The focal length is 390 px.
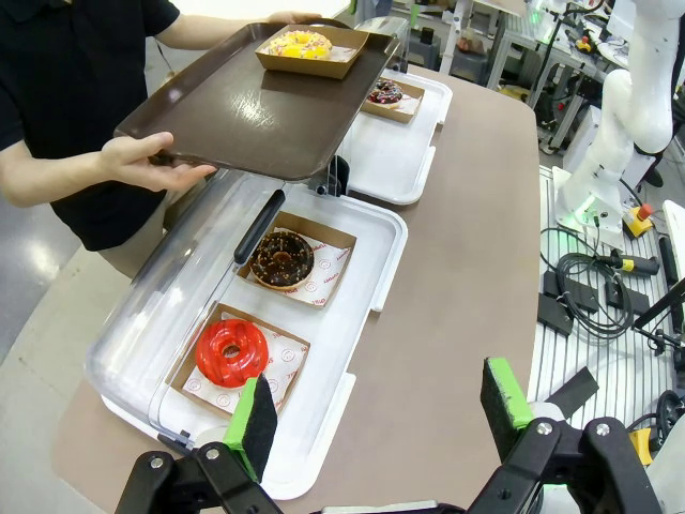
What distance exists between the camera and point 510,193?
0.720 m

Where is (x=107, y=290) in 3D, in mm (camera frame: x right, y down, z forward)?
(-991, 119, 1437)

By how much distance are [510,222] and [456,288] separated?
0.200 meters

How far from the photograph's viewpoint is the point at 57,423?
1.096 meters

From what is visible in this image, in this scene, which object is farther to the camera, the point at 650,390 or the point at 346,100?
the point at 650,390

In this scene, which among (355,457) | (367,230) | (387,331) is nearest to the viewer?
(355,457)

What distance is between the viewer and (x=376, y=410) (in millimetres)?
471

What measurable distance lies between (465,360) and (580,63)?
2.145m

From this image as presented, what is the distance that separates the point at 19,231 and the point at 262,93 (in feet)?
6.292

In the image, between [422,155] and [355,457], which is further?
[422,155]

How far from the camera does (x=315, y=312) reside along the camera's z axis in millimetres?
534

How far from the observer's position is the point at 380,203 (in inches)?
26.15

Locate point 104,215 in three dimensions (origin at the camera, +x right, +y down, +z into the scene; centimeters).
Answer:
(-44.0, -8.7, 62.4)

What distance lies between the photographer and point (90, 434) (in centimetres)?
40.5

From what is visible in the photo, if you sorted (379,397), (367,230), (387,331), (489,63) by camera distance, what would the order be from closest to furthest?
(379,397)
(387,331)
(367,230)
(489,63)

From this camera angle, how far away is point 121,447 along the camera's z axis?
1.328ft

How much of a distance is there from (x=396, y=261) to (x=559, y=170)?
0.751m

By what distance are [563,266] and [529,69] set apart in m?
2.282

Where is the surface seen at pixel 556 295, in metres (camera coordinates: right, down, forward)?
(0.463, 0.070, 0.752)

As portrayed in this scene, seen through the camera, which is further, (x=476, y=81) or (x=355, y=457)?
(x=476, y=81)

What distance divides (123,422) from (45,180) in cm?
33.5

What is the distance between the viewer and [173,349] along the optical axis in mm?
379

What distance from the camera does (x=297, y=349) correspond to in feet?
1.622
